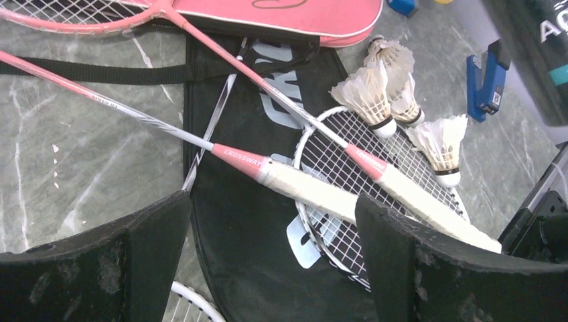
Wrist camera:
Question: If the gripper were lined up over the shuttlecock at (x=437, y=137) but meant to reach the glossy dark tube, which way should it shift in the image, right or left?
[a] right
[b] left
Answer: a

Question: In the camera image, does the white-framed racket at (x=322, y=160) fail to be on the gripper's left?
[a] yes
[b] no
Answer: a

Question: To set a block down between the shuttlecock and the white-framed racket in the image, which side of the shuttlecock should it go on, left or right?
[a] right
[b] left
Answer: b

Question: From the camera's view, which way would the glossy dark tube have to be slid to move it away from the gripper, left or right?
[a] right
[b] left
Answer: a

